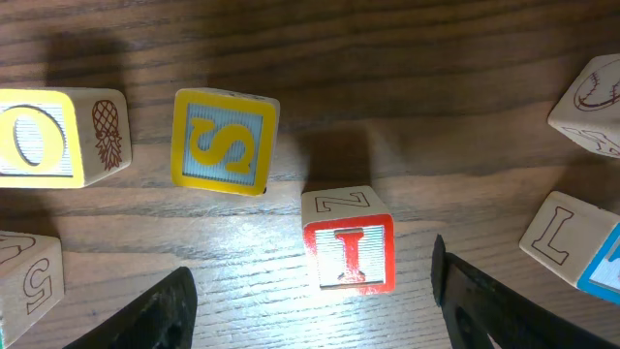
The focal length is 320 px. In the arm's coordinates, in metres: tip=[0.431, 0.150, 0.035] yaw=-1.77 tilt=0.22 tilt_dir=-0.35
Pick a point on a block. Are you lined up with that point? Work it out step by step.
Block: pixel (65, 142)
Spot straight below the gripper: (305, 267)
Error right in the picture: about -0.072 m
Error up in the picture: about 0.044 m
Picture right, in the arm's axes = (cos(yaw), sin(yaw)) = (cos(-1.77), sin(-1.77)) = (-0.198, -0.980)
Picture up, in the arm's axes = (-sin(yaw), cos(yaw)) = (0.980, -0.198)
Move = error right * picture right + error up * picture up = -0.072 * (-0.198, -0.980) + 0.044 * (0.980, -0.198) = (0.057, 0.062) m
Target = tip + move = (0.431, 0.150) + (0.057, 0.062) = (0.488, 0.212) m
Length of the move = sqrt(0.057^2 + 0.062^2) = 0.084 m
Lined up (within 0.02 m)? 0.084 >= 0.02, so no
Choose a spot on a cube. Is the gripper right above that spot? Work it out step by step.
Cube: pixel (225, 129)
Spot straight below the gripper: (305, 267)
Error right in the picture: about -0.025 m
Error up in the picture: about 0.047 m
Picture right, in the arm's axes = (cos(yaw), sin(yaw)) = (cos(-1.77), sin(-1.77)) = (-0.198, -0.980)
Picture up, in the arm's axes = (-sin(yaw), cos(yaw)) = (0.980, -0.198)
Move = error right * picture right + error up * picture up = -0.025 * (-0.198, -0.980) + 0.047 * (0.980, -0.198) = (0.051, 0.015) m
Target = tip + move = (0.431, 0.150) + (0.051, 0.015) = (0.482, 0.165) m
Length of the move = sqrt(0.051^2 + 0.015^2) = 0.053 m
Lined up (within 0.02 m)? 0.053 >= 0.02, so no
